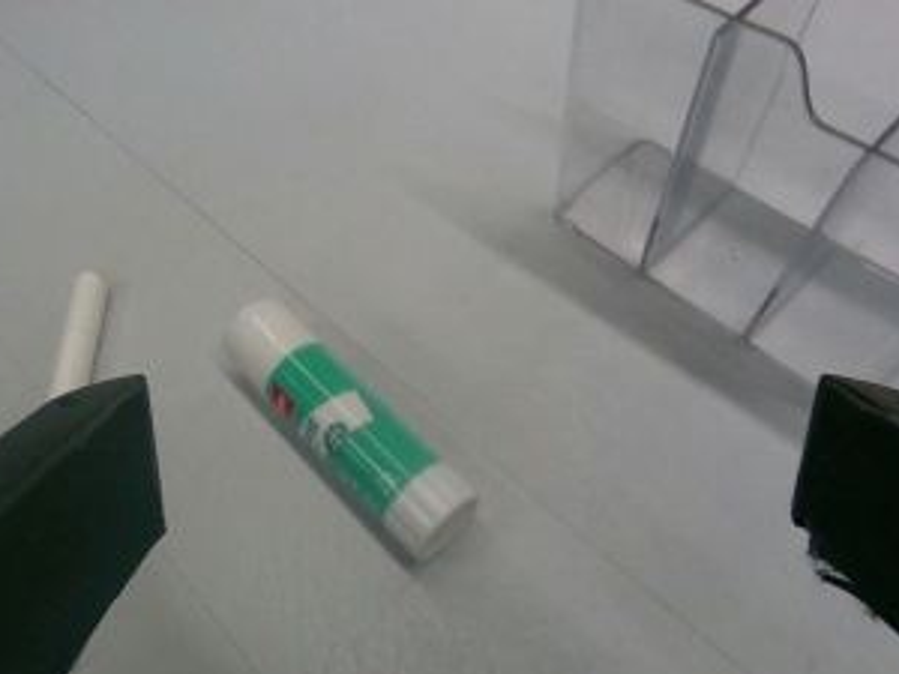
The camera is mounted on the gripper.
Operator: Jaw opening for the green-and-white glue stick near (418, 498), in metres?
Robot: 0.024
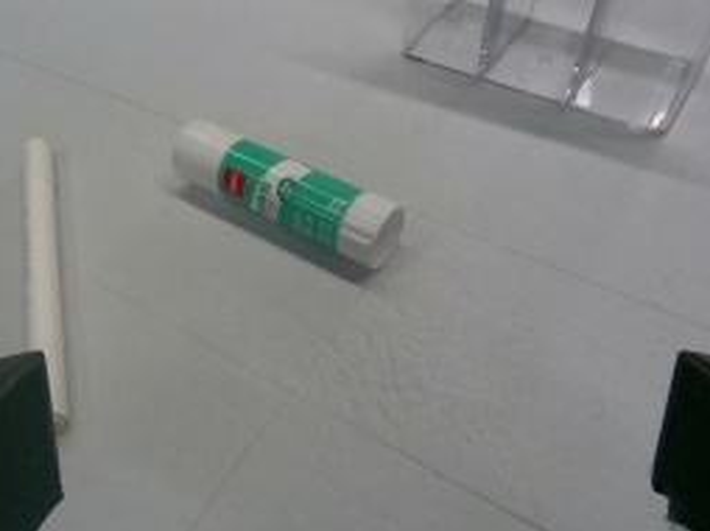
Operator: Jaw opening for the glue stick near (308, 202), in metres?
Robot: 0.023
